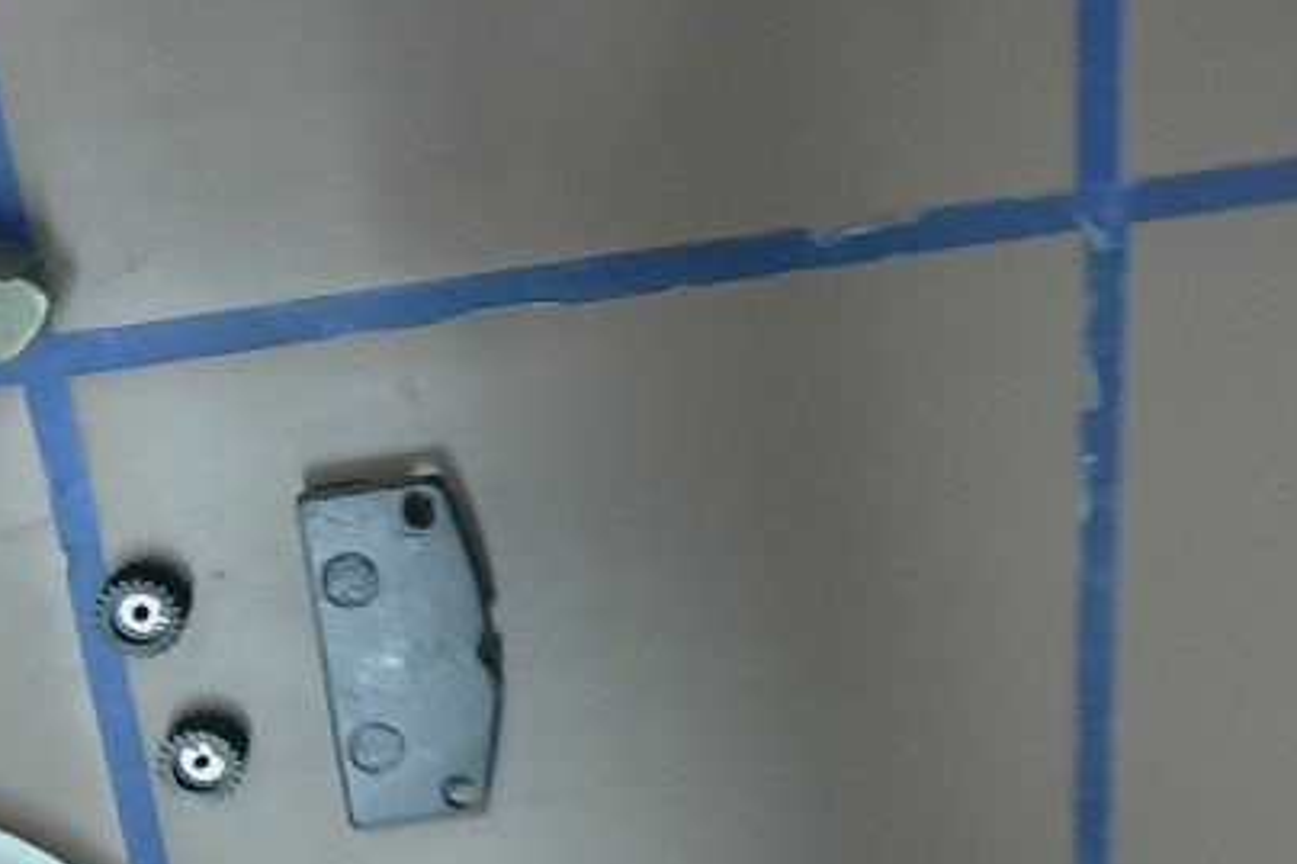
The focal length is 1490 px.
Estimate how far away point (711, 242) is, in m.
0.331
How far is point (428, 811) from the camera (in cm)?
36.8
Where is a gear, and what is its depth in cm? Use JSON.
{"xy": [142, 608], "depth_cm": 35.6}
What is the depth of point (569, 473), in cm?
34.8
